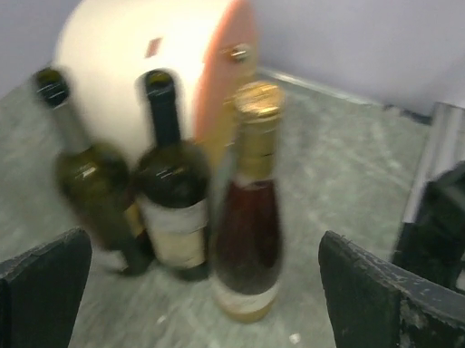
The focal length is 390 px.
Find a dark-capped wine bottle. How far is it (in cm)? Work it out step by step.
Pixel: (91, 164)
Opposite edges: (59, 188), (123, 156)
Size in the image = √((123 − 59)² + (188 − 156)²) = 72 px
Physical size ≈ 6.5 cm
Depth = focal length × physical size ÷ size in the image = 390 × 6.5 ÷ 72 = 35.2 cm
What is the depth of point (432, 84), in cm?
66.2
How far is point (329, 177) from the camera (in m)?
0.593
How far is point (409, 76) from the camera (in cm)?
67.0
